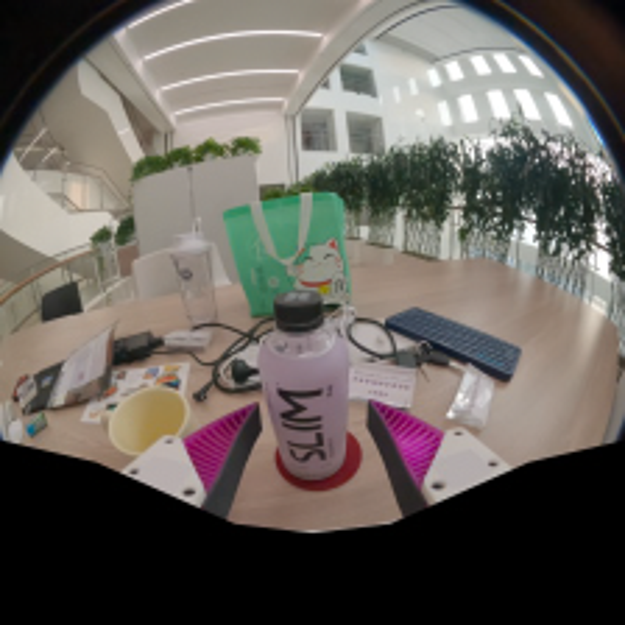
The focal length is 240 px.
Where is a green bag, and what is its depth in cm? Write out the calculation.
Position in the image: (288, 238)
Edge pixels: (236, 262), (343, 246)
Size in the image = √((343 - 236)² + (262 - 246)²) = 108 px
Actual size ≈ 23.5 cm
Depth = focal length · actual size / size in the image = 240 · 23.5 / 108 = 52.2 cm
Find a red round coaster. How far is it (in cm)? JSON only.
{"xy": [280, 470], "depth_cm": 20.3}
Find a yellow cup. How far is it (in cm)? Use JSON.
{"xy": [146, 419], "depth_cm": 18.7}
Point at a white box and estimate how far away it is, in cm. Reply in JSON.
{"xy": [188, 339], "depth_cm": 43.5}
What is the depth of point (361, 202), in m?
3.193
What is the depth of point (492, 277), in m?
0.811
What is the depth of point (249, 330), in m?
0.472
